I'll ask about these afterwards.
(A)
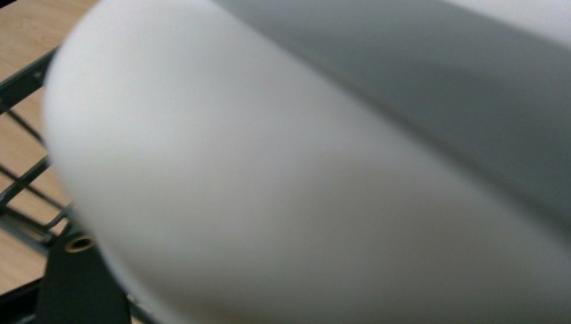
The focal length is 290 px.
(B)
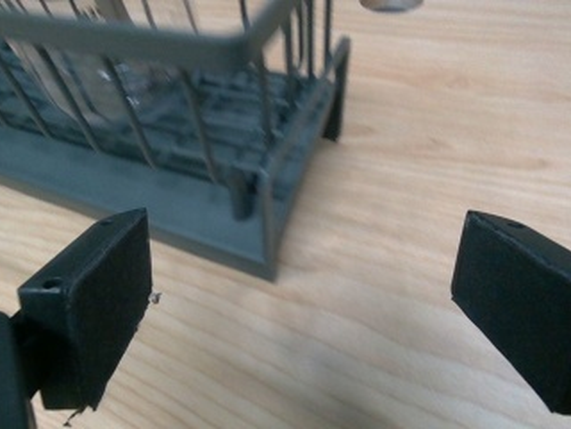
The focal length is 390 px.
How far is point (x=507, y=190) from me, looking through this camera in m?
approximately 0.185 metres

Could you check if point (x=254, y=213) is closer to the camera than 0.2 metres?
yes

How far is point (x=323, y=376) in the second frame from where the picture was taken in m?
approximately 0.137 metres

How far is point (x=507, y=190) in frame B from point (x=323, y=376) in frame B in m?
approximately 0.122 metres

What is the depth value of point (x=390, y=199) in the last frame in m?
approximately 0.185 metres

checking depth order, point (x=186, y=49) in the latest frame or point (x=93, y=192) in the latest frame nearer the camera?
point (x=186, y=49) in the latest frame

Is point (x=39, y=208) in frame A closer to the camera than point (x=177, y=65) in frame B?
no

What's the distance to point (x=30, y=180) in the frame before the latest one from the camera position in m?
approximately 0.148 metres

